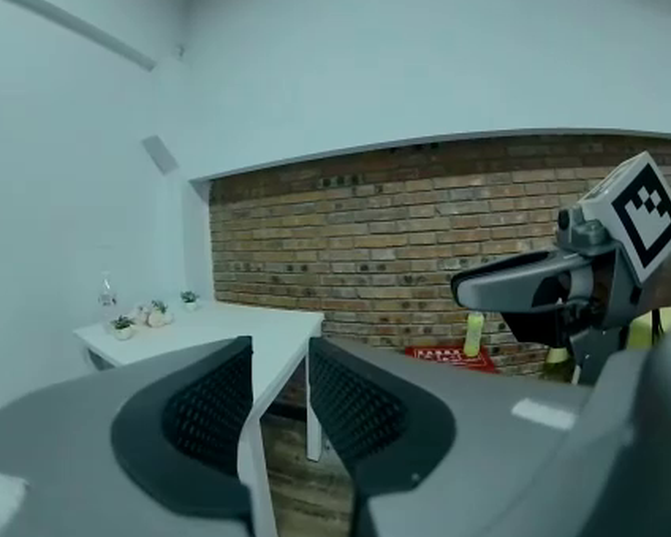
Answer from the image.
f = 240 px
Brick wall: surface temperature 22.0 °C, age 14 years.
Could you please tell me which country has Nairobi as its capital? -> Kenya
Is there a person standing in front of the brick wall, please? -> No, there isn't.
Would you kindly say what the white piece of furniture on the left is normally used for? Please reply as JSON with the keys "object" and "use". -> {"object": "table", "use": "holding or displaying items on a flat surface"}
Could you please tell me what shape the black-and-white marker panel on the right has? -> The marker panel is square, tilted so that it looks like a diamond.
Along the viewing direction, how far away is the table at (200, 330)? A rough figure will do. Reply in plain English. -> It's roughly 754 mm from the lens.
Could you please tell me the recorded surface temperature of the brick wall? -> The brick wall's recorded surface temperature is 22.0 °C.
